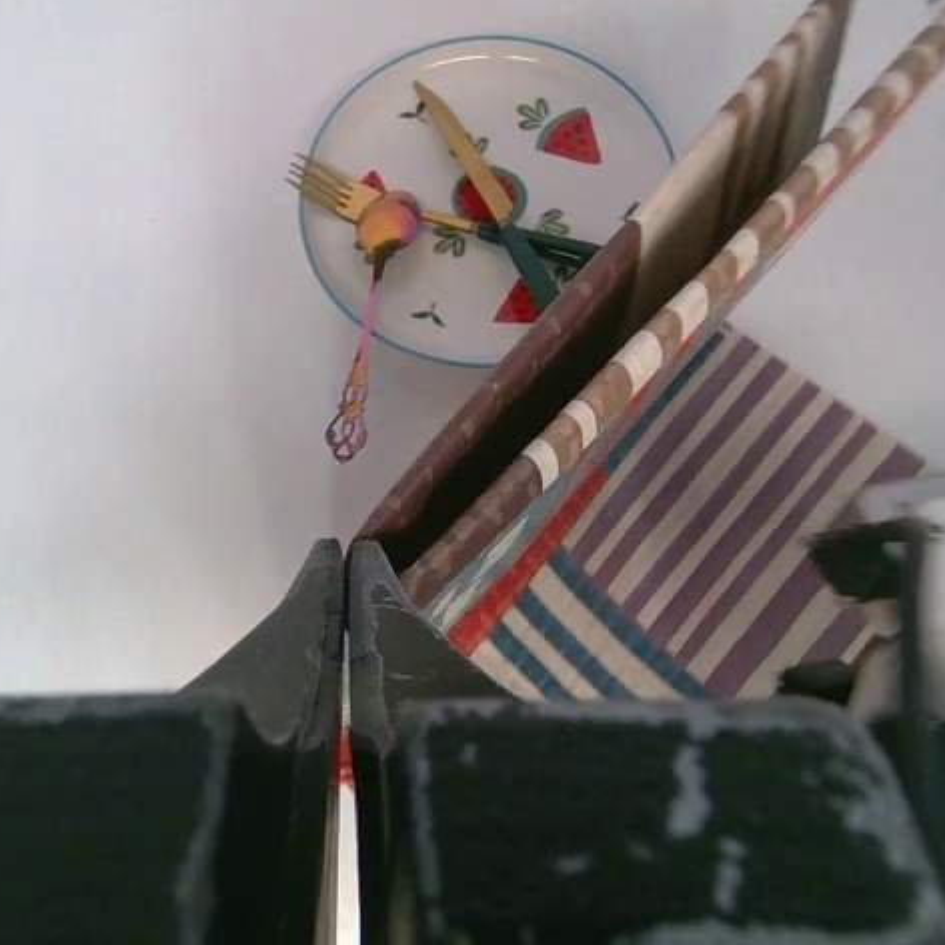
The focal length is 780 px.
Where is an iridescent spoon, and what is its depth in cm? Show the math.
Location: (389, 223)
Edge pixels: (331, 448), (398, 190)
Apparent size = sqrt((398 - 331)**2 + (448 - 190)**2) = 267 px
True size ~ 15.2 cm
Distance from the camera = focal length * true size / apparent size = 780 * 15.2 / 267 = 44.4 cm
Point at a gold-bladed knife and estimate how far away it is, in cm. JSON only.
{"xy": [457, 139], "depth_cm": 44.5}
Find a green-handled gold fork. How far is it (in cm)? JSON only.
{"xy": [337, 193], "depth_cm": 44.5}
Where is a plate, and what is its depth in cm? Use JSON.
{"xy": [573, 139], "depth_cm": 44.5}
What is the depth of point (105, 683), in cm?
39.6
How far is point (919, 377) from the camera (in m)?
0.398
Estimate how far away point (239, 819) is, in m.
0.039
